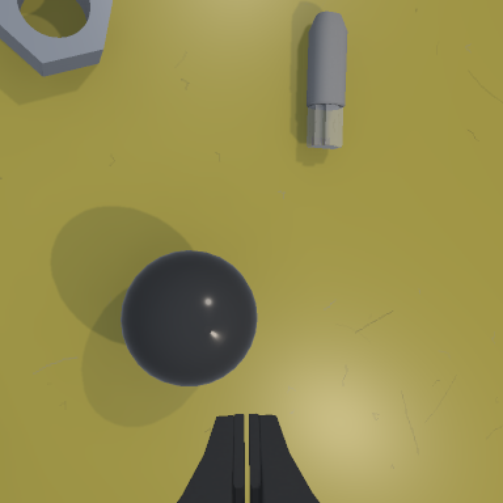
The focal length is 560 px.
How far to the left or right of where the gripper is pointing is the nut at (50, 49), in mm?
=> I'd say 57 mm to the left.
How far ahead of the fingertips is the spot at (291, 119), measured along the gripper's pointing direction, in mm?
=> It's 135 mm.
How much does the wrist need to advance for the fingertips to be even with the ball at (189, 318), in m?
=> Approximately 0.058 m.
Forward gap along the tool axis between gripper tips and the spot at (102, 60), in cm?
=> 12.0 cm in the pointing direction.
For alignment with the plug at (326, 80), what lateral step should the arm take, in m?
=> Looks like 0.030 m to the right.
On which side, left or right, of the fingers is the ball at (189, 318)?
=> Left, no doubt.
